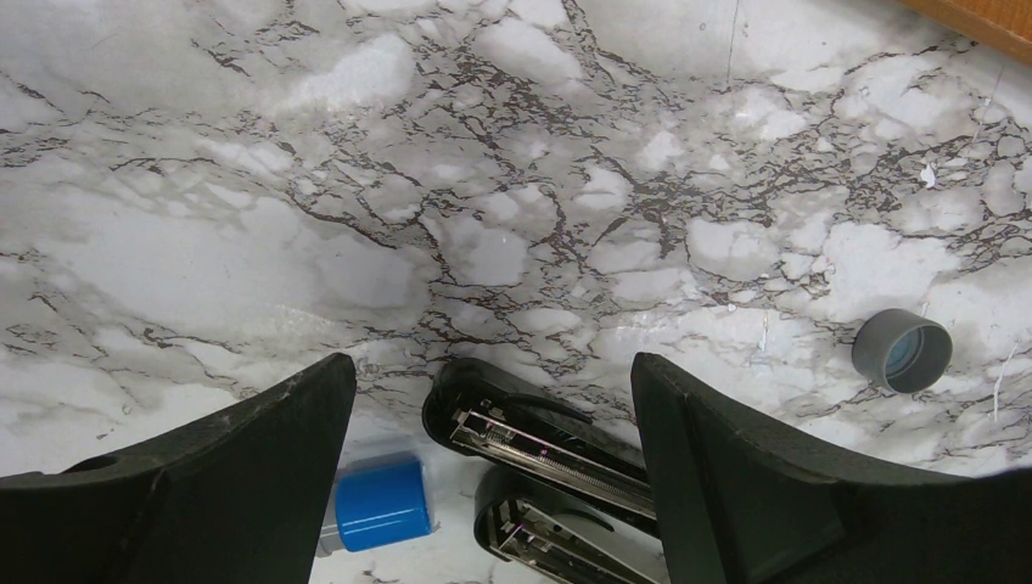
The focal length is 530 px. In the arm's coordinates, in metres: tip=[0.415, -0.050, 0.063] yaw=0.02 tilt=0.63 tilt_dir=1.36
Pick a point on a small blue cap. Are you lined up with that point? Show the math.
Small blue cap: pixel (381, 495)
Spot straight below the gripper: (478, 316)
Gap right in the image ≈ -0.038 m
Gap up in the image ≈ -0.060 m
Image right, in the arm's axes = (cos(yaw), sin(yaw)) = (cos(0.02), sin(0.02)) = (1.000, 0.020)
Image up, in the arm's axes = (-sin(yaw), cos(yaw)) = (-0.020, 1.000)
Move = gap right × image right + gap up × image up = -0.038 × (1.000, 0.020) + (-0.060) × (-0.020, 1.000) = (-0.037, -0.061) m
Goal = tip + move = (0.415, -0.050) + (-0.037, -0.061) = (0.378, -0.111) m
Distance to move = √((-0.037)² + (-0.061)²) = 0.071 m
Lined up (within 0.02 m)? 0.071 ≥ 0.02, so no
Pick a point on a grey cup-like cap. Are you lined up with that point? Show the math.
Grey cup-like cap: pixel (901, 346)
Spot straight below the gripper: (478, 316)
Gap right in the image ≈ 0.181 m
Gap up in the image ≈ -0.022 m
Image right, in the arm's axes = (cos(yaw), sin(yaw)) = (cos(0.02), sin(0.02)) = (1.000, 0.020)
Image up, in the arm's axes = (-sin(yaw), cos(yaw)) = (-0.020, 1.000)
Move = gap right × image right + gap up × image up = 0.181 × (1.000, 0.020) + (-0.022) × (-0.020, 1.000) = (0.181, -0.018) m
Goal = tip + move = (0.415, -0.050) + (0.181, -0.018) = (0.596, -0.068) m
Distance to move = √(0.181² + (-0.018)²) = 0.182 m
Lined up (within 0.02 m)? 0.182 ≥ 0.02, so no
